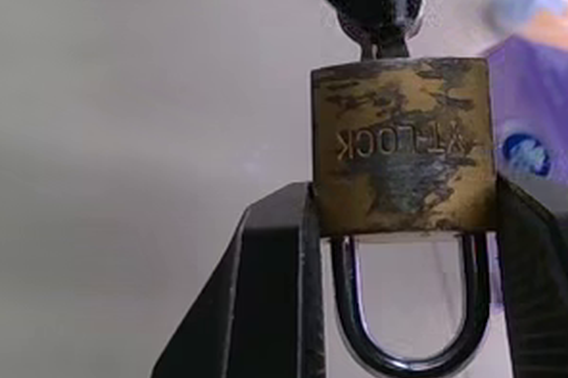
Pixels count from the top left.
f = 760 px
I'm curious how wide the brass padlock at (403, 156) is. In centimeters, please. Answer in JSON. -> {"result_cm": 2.3}
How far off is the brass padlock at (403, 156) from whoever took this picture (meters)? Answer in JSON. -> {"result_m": 0.098}
